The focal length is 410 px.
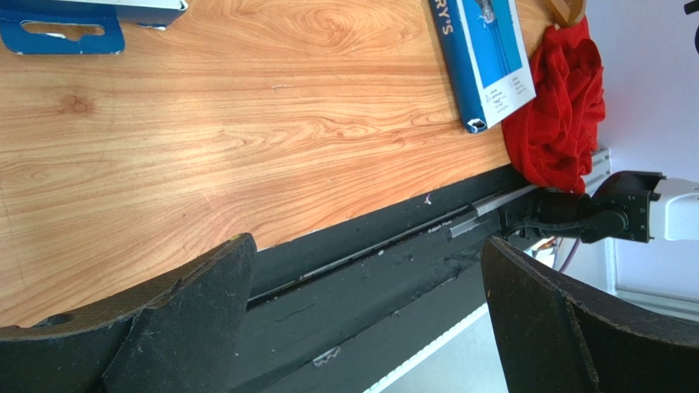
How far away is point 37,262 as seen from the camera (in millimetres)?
226

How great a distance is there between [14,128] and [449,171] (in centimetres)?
36.4

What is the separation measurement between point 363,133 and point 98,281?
8.98 inches

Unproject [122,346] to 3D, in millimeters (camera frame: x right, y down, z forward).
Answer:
(-39, 26, 71)

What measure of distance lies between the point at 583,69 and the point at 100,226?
0.604 m

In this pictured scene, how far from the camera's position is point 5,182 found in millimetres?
217

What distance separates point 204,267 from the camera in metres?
0.108

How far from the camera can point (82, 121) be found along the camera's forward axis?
23.6 centimetres

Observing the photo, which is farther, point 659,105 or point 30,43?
point 659,105

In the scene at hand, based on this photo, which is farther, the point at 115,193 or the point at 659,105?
the point at 659,105

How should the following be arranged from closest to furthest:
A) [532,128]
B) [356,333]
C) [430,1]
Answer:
[356,333] → [430,1] → [532,128]

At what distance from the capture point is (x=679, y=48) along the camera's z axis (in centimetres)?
61.9

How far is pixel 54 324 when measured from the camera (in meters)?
0.074

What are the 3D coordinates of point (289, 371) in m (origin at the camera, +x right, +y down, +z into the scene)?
(-0.047, 0.136, 0.320)

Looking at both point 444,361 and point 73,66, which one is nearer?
point 73,66

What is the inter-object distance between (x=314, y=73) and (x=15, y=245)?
0.732 ft

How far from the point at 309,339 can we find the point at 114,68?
0.776ft

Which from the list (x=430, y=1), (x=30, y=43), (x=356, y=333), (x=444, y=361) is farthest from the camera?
(x=444, y=361)

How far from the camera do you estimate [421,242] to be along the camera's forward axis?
41.9 centimetres

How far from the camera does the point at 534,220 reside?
544 millimetres

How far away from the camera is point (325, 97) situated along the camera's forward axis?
341 millimetres

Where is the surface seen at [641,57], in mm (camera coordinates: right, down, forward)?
(498, -237, 661)

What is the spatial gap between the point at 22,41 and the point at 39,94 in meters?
0.033
